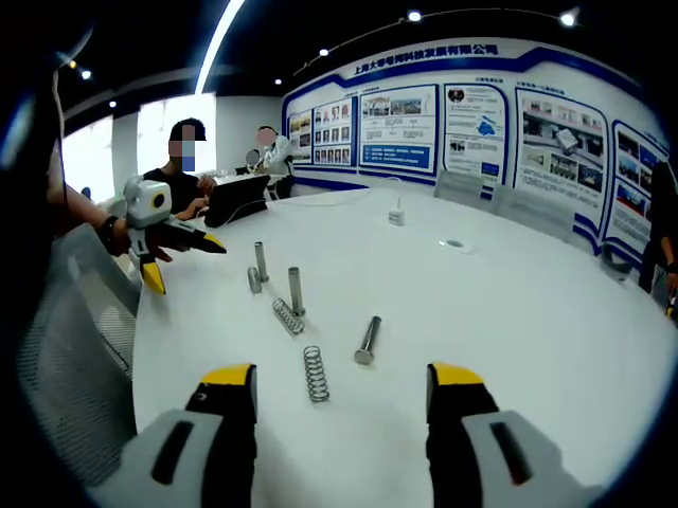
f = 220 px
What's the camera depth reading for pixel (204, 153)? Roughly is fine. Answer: approximately 327 cm
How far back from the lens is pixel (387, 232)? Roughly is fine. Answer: approximately 52 cm
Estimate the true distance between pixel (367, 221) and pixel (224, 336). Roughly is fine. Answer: approximately 47 cm
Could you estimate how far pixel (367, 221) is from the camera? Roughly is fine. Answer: approximately 59 cm
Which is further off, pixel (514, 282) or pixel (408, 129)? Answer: pixel (408, 129)
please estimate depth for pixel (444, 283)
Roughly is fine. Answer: approximately 31 cm
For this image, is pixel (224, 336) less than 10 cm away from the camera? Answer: no
